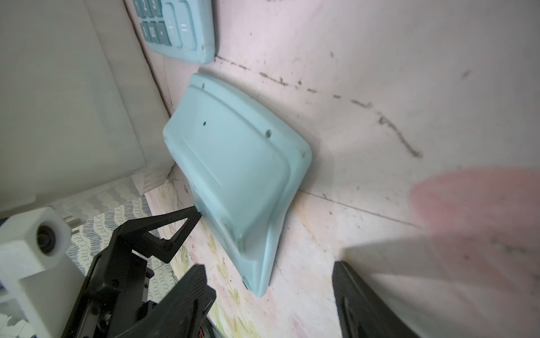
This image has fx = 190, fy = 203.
- Up or down, and how much, to bring the fingers in line with the calculator at pixel x=177, y=24 in the wrist camera picture?
- 10.9 cm up
- At what distance from the camera does the calculator at pixel x=177, y=24 appear?
- 12.1 cm
- teleop check: sideways distance from claw to the calculator at pixel x=177, y=24?
- 5.9 cm left
